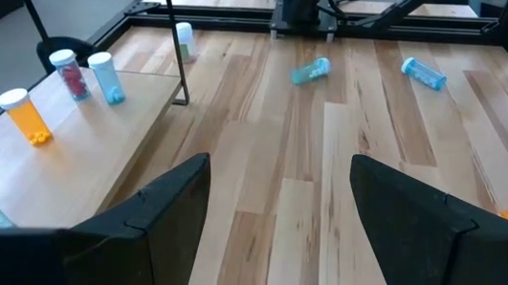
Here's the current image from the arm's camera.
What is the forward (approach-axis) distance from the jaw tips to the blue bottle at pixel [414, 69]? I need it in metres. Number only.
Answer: 0.380
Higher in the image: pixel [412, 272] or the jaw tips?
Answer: the jaw tips
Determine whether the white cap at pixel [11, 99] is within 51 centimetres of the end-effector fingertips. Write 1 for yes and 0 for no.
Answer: 1
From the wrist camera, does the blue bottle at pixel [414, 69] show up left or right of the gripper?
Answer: right
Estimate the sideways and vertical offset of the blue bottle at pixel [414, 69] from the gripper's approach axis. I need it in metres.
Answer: right by 0.232, down by 0.041
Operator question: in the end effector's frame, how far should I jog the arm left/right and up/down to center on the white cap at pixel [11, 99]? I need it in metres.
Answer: left by 0.259, down by 0.035
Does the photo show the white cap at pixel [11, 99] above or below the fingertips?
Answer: above
